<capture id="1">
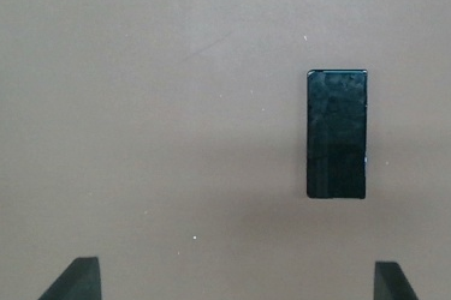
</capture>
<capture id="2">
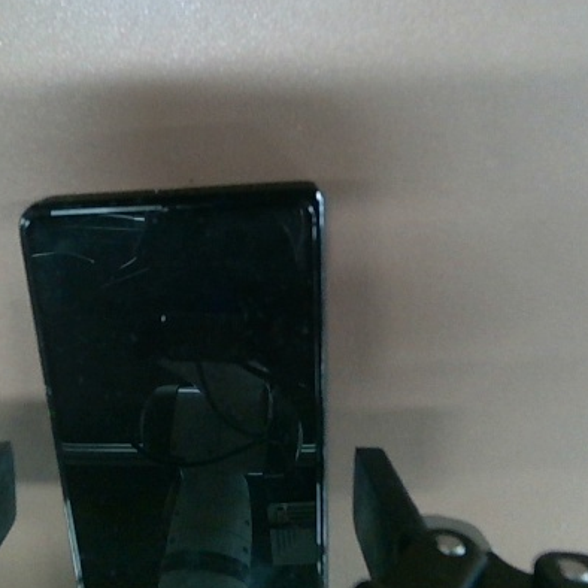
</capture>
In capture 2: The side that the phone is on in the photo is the left.
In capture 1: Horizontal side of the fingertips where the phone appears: right
